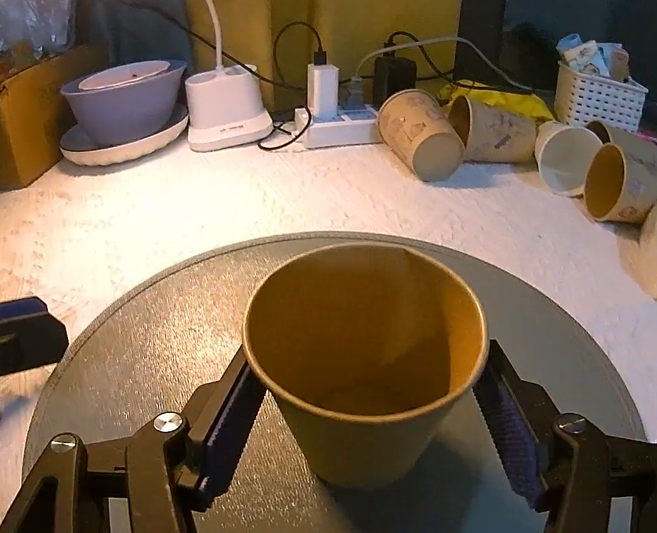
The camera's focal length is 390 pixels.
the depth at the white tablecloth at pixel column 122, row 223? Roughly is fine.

Maybe 29 cm.

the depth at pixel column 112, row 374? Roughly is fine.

Maybe 18 cm.

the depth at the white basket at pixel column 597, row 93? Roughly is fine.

Maybe 32 cm.

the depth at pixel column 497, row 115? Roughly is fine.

Maybe 34 cm.

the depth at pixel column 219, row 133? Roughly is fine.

Maybe 41 cm.

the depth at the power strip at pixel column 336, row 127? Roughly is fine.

Maybe 40 cm.

